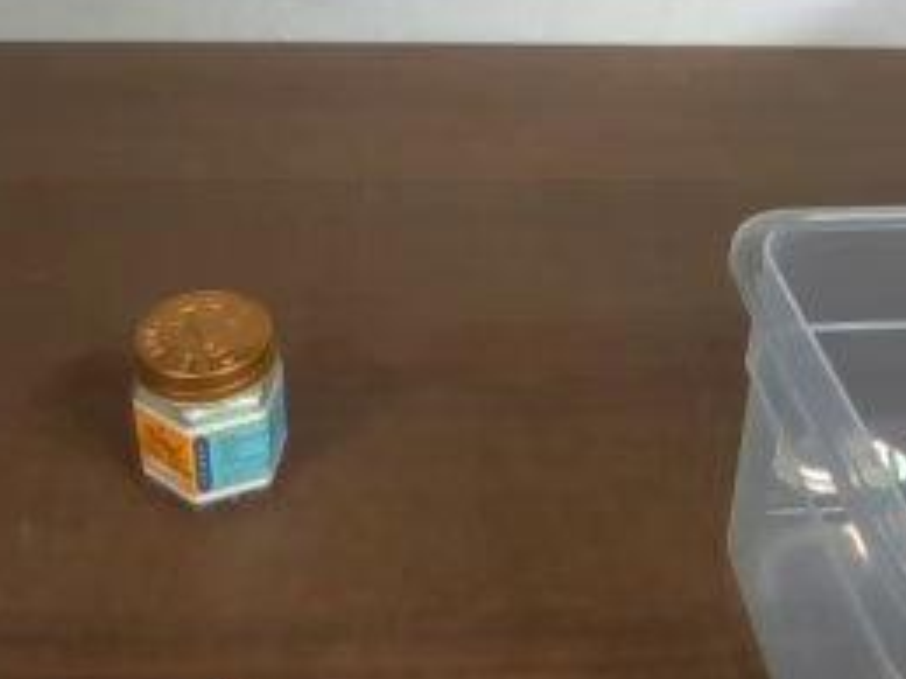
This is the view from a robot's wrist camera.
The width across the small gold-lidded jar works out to 43 mm.
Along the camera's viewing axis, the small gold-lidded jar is 318 mm out.
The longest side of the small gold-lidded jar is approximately 61 mm.
